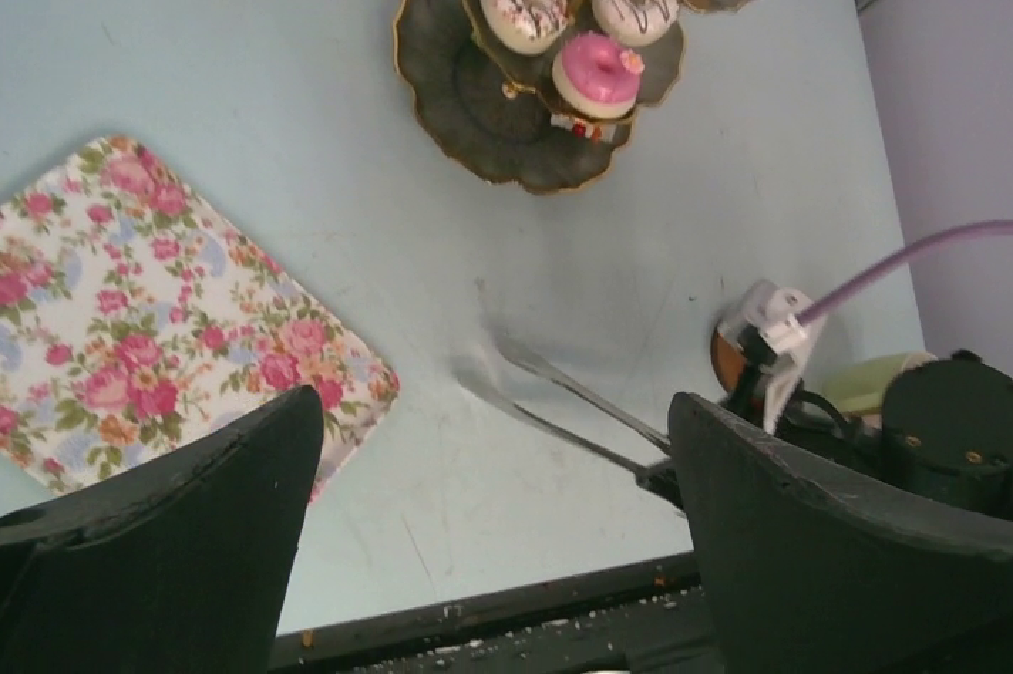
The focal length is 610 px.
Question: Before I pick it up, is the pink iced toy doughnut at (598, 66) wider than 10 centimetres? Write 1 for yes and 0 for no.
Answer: 0

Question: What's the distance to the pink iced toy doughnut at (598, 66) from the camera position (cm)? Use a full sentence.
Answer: The camera is separated from the pink iced toy doughnut at (598, 66) by 45.8 centimetres.

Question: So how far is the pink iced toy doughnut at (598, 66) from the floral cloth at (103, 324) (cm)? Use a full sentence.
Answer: The distance of the pink iced toy doughnut at (598, 66) from the floral cloth at (103, 324) is about 41.0 centimetres.

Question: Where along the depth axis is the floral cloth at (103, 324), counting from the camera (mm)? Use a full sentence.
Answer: The range from the camera to the floral cloth at (103, 324) is 437 millimetres.

